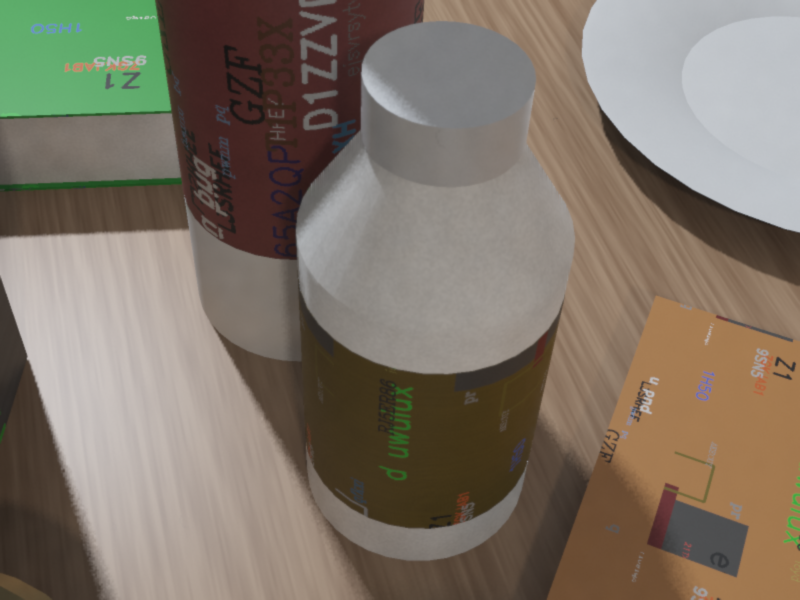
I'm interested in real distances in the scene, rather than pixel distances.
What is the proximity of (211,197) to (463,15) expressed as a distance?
0.595 ft

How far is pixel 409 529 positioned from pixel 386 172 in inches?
3.71

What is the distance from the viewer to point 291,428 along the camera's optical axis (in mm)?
288

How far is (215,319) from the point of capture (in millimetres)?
306

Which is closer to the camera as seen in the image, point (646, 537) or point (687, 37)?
point (646, 537)

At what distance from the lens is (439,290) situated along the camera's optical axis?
199 millimetres

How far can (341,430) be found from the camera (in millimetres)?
235

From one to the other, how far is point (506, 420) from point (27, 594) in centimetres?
10.1

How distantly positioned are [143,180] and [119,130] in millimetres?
20

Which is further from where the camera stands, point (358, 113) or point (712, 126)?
point (712, 126)

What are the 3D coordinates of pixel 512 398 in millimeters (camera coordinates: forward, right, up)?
(225, 23, -20)

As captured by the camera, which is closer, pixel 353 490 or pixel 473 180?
pixel 473 180

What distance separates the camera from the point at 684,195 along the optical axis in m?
0.352

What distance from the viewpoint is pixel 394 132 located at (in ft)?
0.611

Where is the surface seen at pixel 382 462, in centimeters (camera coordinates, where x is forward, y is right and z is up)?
(23.5, -0.4, -3.4)

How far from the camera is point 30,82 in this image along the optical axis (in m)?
0.332

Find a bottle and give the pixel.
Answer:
(430, 296)

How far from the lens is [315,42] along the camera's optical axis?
22.6 cm
